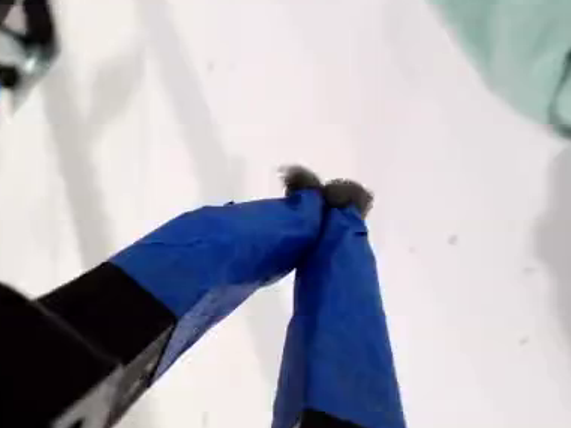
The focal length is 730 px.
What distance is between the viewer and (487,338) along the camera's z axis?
31.8 centimetres

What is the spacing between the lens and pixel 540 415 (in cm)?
29.2

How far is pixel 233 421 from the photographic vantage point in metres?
0.458

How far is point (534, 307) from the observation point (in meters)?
0.304

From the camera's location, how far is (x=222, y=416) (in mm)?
467

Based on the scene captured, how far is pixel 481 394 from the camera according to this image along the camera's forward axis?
0.315m

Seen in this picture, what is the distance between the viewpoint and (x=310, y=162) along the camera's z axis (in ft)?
1.403

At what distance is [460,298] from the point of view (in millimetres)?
332

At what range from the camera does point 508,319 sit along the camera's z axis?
0.312 meters
